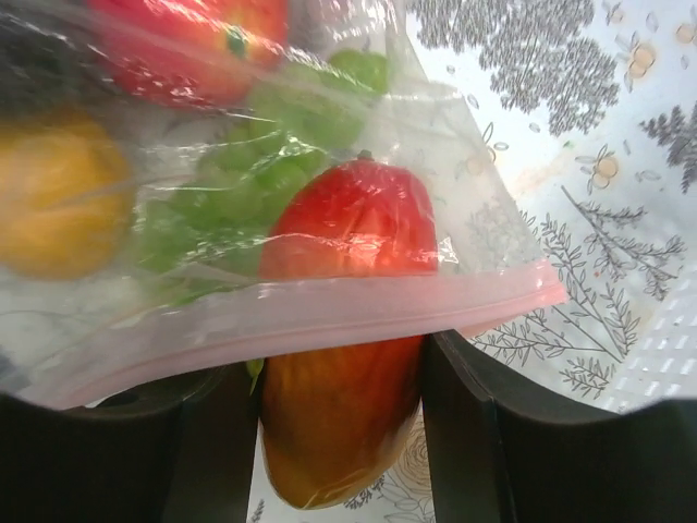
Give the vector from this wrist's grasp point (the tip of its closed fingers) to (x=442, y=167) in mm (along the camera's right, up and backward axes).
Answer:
(46, 67, -56)

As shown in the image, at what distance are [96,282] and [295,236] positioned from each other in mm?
131

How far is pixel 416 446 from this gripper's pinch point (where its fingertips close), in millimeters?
91

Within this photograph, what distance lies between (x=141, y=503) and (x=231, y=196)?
0.14 m

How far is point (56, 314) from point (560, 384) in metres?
0.24

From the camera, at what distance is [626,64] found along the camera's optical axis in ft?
0.69

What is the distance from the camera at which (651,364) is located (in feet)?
0.67

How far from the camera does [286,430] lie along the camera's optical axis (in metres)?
0.12

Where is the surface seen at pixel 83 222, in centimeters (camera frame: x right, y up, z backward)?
(-10.3, 1.7, -16.4)

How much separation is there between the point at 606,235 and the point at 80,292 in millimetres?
255

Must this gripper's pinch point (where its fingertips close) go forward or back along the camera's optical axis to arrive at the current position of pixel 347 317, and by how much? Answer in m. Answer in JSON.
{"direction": "back", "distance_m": 0.035}

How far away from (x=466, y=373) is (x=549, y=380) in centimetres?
13.8

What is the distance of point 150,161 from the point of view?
18.3 centimetres

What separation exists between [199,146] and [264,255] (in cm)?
9.2

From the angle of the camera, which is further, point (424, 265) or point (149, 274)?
point (149, 274)

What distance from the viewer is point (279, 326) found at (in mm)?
114

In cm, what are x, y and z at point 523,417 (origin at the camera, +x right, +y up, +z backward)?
(2.5, -2.1, -6.0)

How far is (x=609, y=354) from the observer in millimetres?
205

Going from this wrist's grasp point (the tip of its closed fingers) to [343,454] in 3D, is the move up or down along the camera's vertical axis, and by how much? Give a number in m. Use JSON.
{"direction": "down", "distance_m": 0.033}

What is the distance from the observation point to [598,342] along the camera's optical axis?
205 mm

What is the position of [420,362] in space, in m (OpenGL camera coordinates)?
(0.022, -0.029, -0.129)

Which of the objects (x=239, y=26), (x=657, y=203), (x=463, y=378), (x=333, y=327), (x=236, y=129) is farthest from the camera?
(x=657, y=203)

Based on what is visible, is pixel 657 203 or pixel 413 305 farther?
pixel 657 203

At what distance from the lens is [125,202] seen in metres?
0.18

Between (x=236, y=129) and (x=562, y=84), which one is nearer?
(x=236, y=129)

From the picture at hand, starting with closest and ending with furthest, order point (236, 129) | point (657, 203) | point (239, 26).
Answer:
point (239, 26)
point (236, 129)
point (657, 203)

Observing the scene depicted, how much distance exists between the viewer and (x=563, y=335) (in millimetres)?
205
